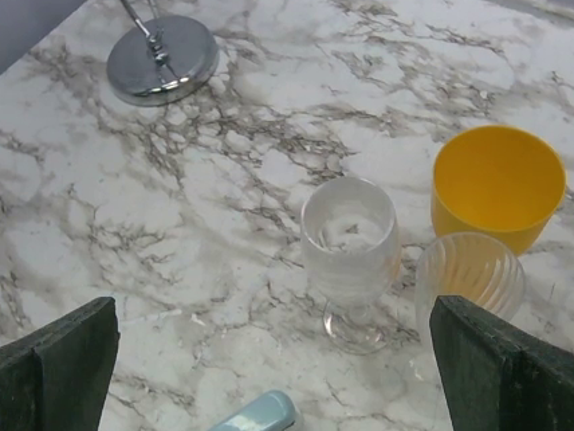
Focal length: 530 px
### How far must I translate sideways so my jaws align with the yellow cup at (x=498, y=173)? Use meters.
Probably 0.151 m right.

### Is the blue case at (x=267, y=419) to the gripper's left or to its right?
Should be left.

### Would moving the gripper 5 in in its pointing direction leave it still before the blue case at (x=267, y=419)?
No.

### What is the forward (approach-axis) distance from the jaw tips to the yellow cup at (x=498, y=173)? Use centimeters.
Roughly 19.0 cm ahead of the tips.

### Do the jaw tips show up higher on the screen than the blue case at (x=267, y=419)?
Yes.

